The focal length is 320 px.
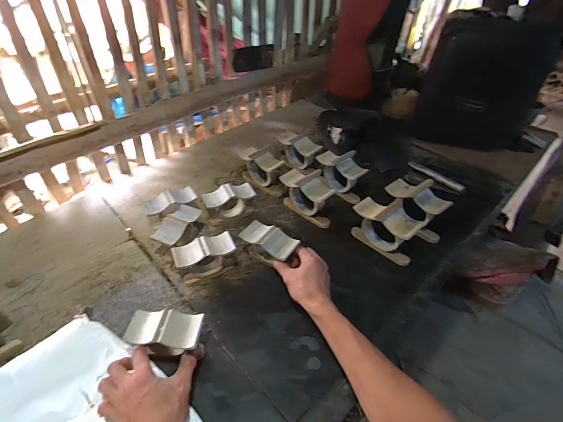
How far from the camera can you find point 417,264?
66.6cm

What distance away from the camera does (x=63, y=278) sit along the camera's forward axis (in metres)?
0.63

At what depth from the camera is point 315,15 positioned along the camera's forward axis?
1.15 m

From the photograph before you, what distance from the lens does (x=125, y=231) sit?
0.73 metres

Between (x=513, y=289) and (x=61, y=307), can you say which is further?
(x=513, y=289)

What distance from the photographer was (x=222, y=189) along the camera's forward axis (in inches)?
28.69

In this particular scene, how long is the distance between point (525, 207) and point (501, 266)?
35.9 cm

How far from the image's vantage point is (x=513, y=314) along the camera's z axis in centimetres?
124.4

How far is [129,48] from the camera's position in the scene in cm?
77.9

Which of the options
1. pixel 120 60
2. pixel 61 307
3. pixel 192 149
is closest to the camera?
pixel 61 307

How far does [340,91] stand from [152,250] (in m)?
0.90

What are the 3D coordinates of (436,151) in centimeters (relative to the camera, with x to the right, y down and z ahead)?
(44.8, -17.3, 97.4)

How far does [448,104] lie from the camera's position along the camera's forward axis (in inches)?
41.18

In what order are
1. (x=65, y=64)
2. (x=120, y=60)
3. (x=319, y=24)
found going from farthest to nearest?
(x=319, y=24), (x=120, y=60), (x=65, y=64)

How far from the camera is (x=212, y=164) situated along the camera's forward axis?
36.84 inches

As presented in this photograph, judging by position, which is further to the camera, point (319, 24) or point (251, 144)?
point (319, 24)

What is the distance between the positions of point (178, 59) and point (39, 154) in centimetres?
43.1

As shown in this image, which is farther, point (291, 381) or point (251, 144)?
point (251, 144)

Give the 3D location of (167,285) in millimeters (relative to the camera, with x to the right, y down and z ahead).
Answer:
(-221, 143, 611)

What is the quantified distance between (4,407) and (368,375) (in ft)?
1.66

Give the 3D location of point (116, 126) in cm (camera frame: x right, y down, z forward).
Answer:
(-41.2, -20.9, 77.9)

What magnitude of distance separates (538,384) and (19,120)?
1.59 metres

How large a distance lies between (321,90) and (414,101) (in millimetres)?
337
